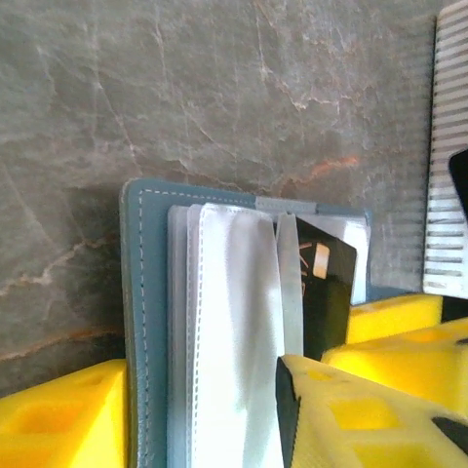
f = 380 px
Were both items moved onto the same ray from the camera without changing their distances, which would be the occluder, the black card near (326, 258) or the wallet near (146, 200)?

The wallet.

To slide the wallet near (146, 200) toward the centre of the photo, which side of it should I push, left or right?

Left.

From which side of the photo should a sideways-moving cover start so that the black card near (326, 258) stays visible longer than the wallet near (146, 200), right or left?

Left.

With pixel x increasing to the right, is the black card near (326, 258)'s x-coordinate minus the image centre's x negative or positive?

Positive.

